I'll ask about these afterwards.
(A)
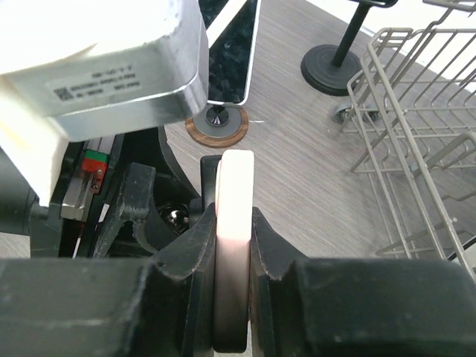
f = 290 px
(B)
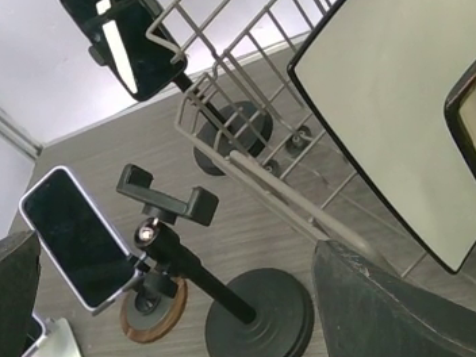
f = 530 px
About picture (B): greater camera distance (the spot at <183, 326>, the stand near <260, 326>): The spot at <183, 326>.
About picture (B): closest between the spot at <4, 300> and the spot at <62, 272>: The spot at <4, 300>.
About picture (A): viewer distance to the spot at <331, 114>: 0.466 m.
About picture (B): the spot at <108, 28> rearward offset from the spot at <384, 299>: 0.455 m.
